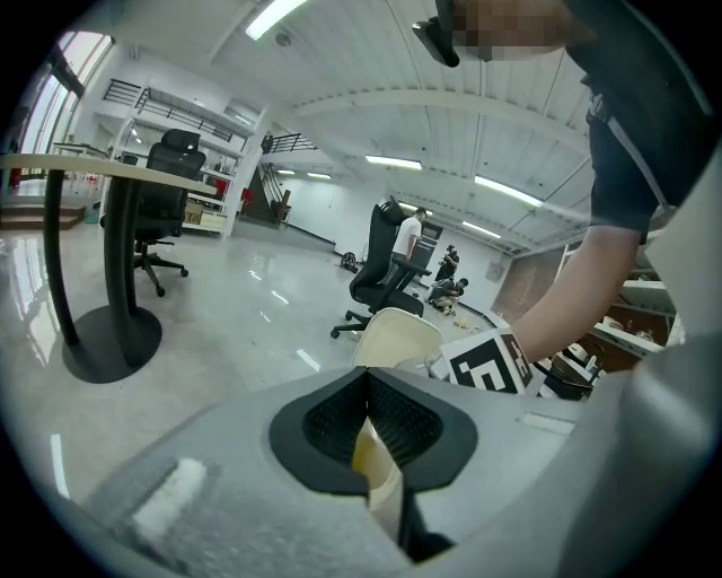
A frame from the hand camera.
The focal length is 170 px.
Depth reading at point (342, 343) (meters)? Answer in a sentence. From where the picture was taken, point (342, 343) is about 1.23 meters away.
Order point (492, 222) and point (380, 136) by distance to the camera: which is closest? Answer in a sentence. In this photo, of point (492, 222) and point (380, 136), the one closer to the camera is point (380, 136).
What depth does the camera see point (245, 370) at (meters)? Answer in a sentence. Point (245, 370) has a depth from the camera of 0.67 meters.
